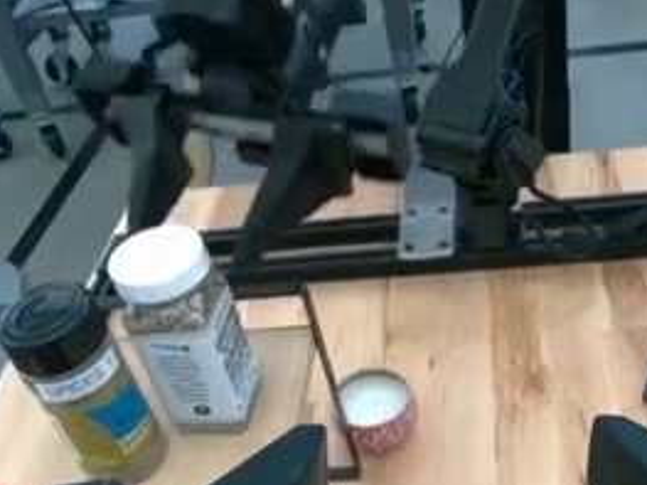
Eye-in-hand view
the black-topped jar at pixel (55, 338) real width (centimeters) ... 4.2
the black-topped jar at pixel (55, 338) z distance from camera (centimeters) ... 34.4
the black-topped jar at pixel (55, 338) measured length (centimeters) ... 11.1
